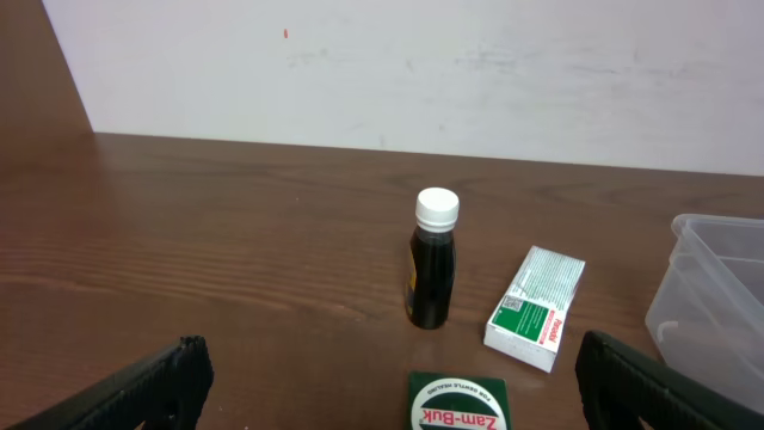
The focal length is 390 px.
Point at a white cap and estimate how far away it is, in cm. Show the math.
Position in the image: (436, 201)
Opposite edges: (437, 188), (437, 232)
Size in the image = 232 − 188 = 44 px
Actual size ≈ 3.2 cm
Distance = focal length × actual size ÷ size in the image = 390 × 3.2 ÷ 44 = 28.4 cm
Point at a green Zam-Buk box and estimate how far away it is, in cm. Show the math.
Position in the image: (455, 401)
Opposite edges: (408, 400), (507, 400)
Size in the image = 507 − 408 = 99 px
Actual size ≈ 6.2 cm
Distance = focal length × actual size ÷ size in the image = 390 × 6.2 ÷ 99 = 24.4 cm
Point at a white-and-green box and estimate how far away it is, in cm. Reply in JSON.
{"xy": [527, 323], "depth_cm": 28.7}
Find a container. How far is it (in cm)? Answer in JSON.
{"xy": [704, 321], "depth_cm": 25.2}
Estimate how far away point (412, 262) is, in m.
0.295
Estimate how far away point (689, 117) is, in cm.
54.4
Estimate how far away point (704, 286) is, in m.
0.250
